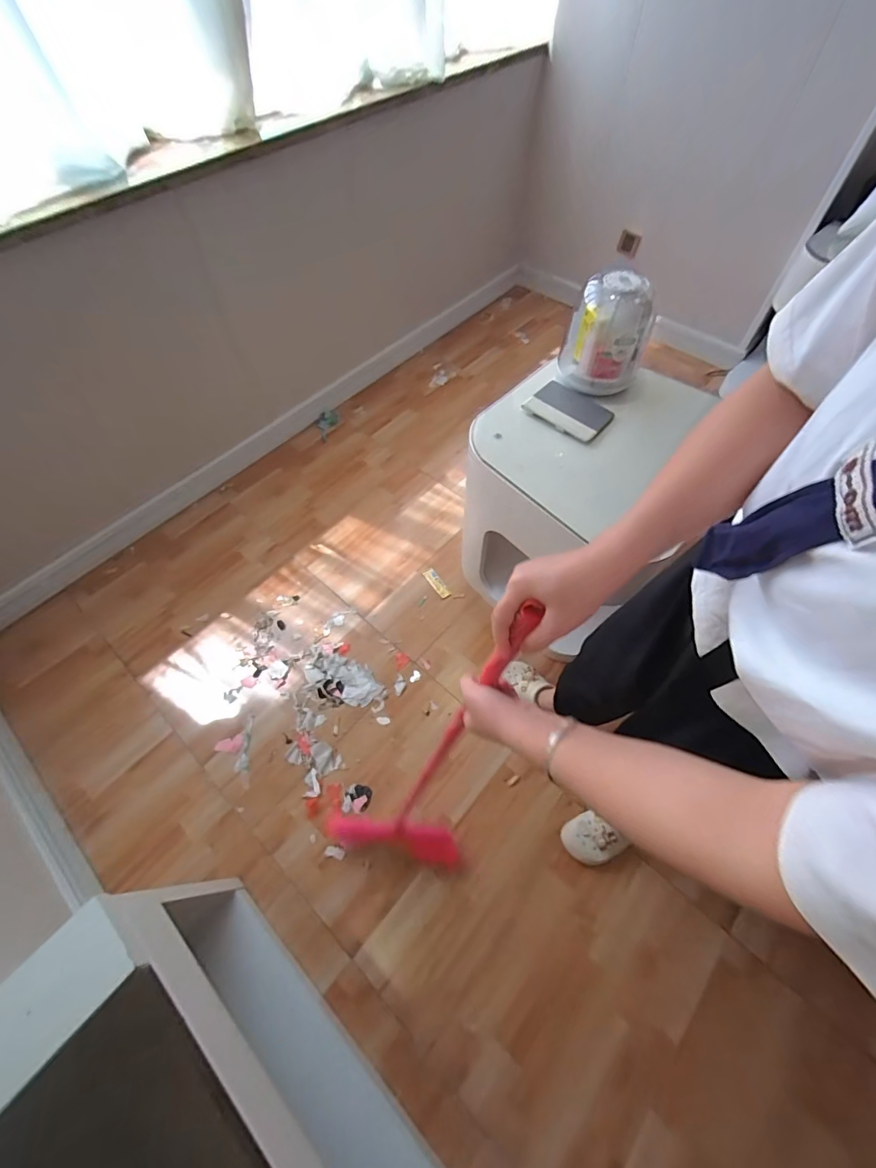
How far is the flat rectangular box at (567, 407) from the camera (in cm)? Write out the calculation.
Edge pixels: (533, 394), (605, 429)
Physical size ≈ 18.9 cm
Apparent size = √((605 - 533)² + (429 - 394)²) = 80 px
Focal length ≈ 440 px
Distance = focal length · physical size / apparent size = 440 · 18.9 / 80 = 104.0 cm
